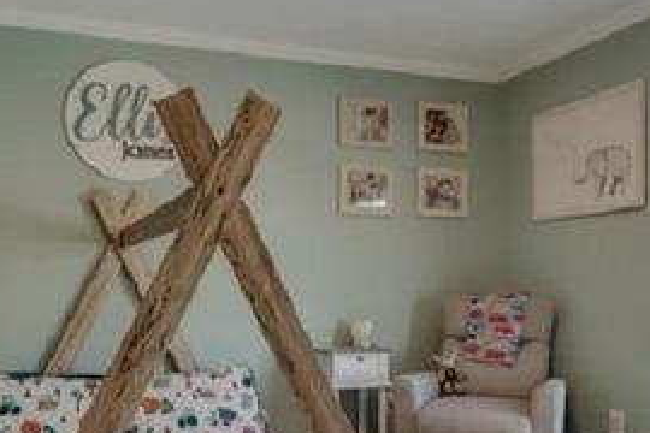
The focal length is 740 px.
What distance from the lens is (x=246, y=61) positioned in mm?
3993

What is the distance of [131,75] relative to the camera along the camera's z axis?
374 cm

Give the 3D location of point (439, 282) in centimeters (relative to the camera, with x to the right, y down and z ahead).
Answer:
(67, 40, 434)

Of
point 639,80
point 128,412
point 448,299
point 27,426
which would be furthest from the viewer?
point 448,299

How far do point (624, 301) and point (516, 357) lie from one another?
629 millimetres

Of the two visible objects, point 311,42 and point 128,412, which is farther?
point 311,42

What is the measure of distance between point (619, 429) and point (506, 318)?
80 centimetres

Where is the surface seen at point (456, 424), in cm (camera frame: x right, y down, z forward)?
(61, 97, 337)

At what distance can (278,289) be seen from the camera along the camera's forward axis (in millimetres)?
1830

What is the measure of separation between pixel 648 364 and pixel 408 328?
1.31 metres

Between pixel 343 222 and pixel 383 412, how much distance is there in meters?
1.06

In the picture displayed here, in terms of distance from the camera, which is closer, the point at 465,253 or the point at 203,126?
the point at 203,126

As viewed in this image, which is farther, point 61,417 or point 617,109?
point 617,109

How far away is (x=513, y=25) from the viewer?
3.81 metres

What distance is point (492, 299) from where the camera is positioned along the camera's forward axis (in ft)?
13.4

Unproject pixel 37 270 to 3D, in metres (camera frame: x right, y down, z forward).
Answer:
(-1.36, 0.27, 3.51)

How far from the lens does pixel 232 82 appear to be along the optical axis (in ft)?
12.9

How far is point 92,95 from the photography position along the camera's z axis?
3.67 m

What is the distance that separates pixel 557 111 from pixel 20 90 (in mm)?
2735

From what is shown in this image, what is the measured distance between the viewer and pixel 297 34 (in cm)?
387

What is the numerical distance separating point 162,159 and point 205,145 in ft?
6.77

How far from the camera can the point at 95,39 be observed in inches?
146

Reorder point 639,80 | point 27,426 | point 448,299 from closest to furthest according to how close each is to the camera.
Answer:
point 27,426 → point 639,80 → point 448,299
